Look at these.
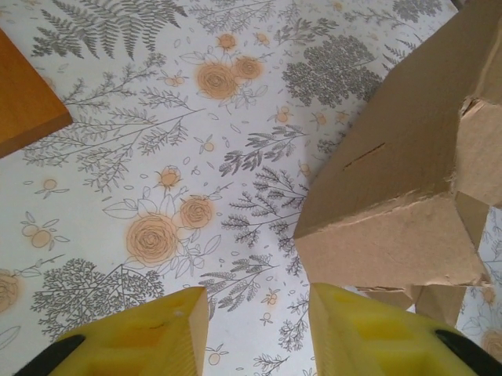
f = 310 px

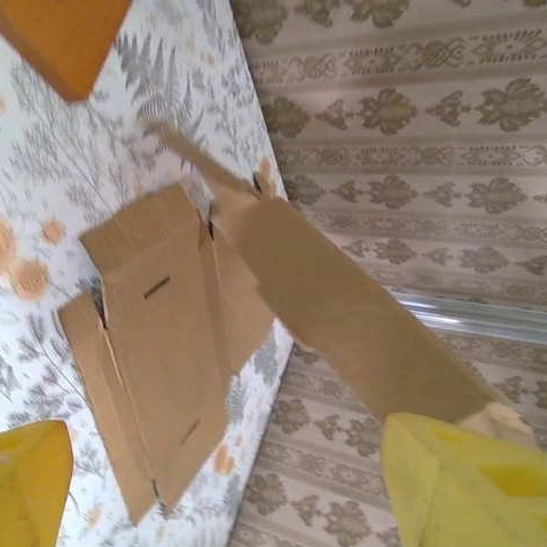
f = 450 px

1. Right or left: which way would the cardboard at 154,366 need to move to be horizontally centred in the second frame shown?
right
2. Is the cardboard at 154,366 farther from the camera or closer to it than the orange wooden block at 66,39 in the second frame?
farther
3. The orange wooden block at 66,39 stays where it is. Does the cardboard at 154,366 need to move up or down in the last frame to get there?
up
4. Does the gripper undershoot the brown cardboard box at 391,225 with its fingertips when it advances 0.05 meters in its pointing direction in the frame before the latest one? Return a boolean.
true
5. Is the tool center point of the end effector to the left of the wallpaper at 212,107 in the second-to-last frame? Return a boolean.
false
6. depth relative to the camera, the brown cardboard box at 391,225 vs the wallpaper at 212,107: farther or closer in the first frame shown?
closer
